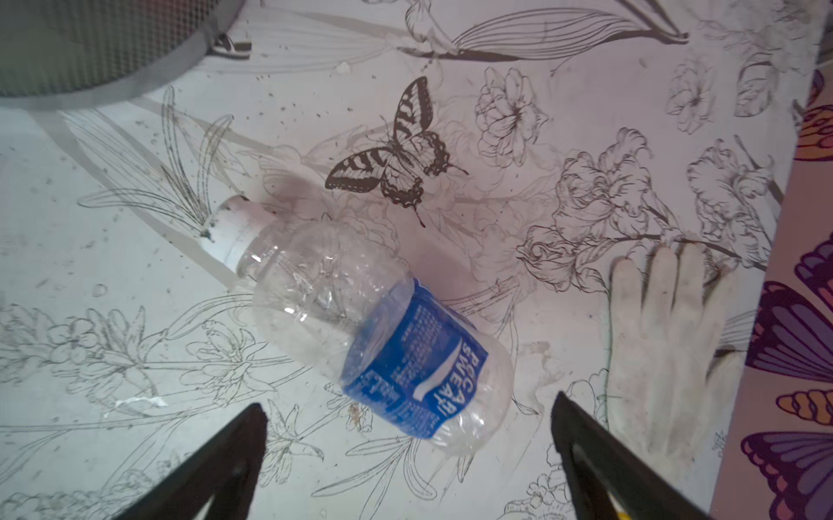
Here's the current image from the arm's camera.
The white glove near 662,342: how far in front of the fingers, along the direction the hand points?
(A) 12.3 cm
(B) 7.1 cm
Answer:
A
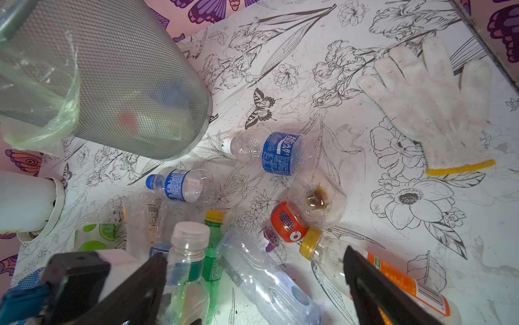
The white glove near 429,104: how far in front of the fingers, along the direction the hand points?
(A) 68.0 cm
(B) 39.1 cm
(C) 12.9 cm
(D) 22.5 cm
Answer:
D
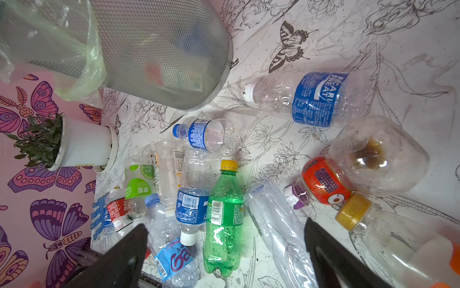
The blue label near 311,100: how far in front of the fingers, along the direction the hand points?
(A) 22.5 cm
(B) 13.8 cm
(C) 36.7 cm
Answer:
B
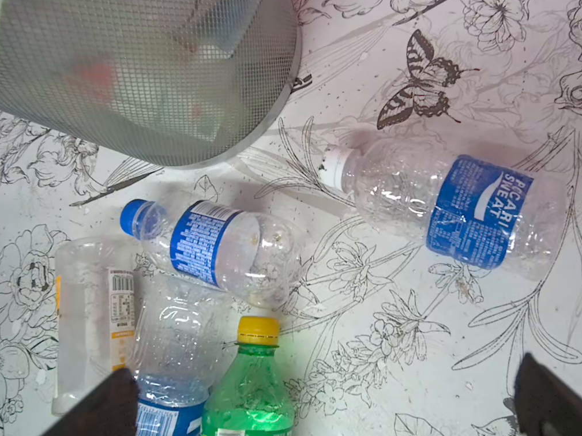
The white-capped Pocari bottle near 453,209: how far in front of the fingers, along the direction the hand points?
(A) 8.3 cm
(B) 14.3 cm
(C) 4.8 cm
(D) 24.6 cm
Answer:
B
